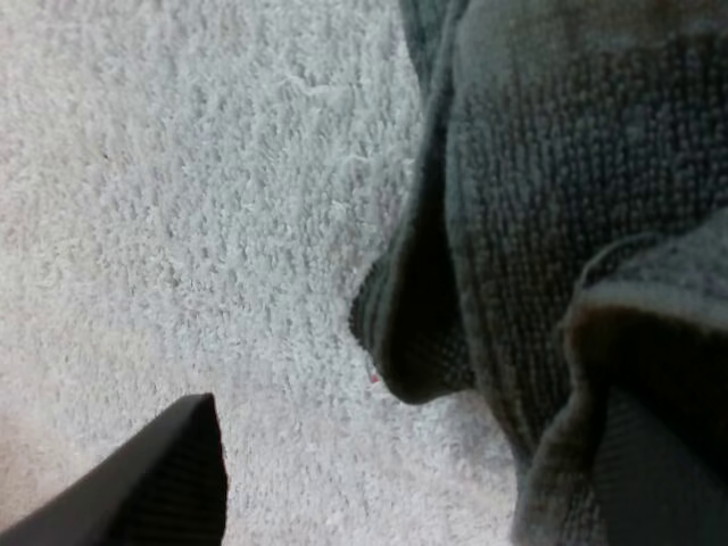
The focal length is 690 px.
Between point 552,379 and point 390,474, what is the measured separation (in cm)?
8.1

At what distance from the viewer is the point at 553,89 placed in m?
0.112

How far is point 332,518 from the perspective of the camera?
0.653 ft

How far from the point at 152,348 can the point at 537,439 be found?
0.474 feet

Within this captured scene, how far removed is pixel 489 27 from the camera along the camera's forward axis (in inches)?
4.73

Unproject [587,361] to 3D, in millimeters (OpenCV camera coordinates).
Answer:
(34, 12, 109)

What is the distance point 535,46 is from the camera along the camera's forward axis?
0.113 meters

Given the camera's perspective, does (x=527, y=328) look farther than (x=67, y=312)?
No

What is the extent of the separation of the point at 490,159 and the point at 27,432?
238 mm

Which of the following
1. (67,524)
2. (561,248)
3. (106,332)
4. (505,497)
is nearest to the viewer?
(67,524)

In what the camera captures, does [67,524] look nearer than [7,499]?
Yes

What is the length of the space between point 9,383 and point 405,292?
0.209m

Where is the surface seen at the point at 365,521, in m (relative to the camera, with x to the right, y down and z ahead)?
(-0.002, 0.066, 0.192)

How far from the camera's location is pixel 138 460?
8.9 cm

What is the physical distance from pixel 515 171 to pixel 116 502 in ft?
0.253

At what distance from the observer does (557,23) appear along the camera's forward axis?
0.112m

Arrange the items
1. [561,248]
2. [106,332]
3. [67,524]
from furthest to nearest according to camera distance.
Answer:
[106,332] → [561,248] → [67,524]

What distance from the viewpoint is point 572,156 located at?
11.1cm

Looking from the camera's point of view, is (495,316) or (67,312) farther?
(67,312)

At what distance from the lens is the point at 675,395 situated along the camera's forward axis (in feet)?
0.346

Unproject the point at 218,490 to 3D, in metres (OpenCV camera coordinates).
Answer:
(-0.024, 0.032, 0.108)

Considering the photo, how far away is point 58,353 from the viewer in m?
0.255
